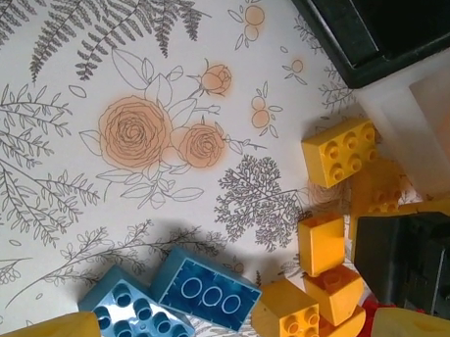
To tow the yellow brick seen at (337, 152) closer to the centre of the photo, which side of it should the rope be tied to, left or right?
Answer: Left.
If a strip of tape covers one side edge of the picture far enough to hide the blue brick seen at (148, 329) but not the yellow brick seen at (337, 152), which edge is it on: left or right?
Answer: Left.
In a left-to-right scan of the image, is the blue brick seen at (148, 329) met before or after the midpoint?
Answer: Before.
